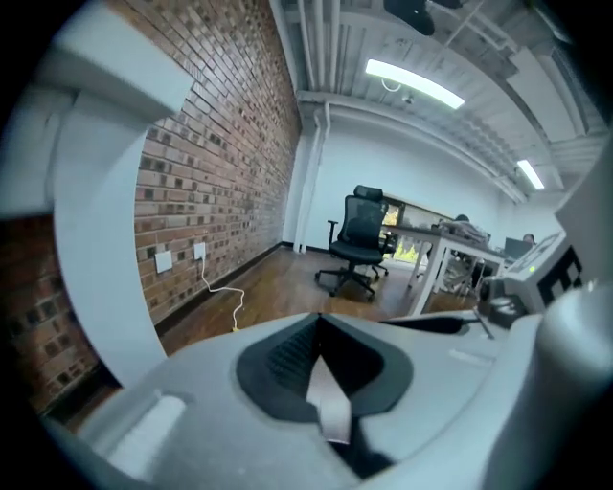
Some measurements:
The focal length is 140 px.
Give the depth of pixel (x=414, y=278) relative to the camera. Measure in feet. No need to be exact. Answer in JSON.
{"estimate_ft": 6}

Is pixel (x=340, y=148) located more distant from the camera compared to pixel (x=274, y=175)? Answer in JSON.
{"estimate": true}

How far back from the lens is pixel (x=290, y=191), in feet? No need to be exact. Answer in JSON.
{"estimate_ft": 8}

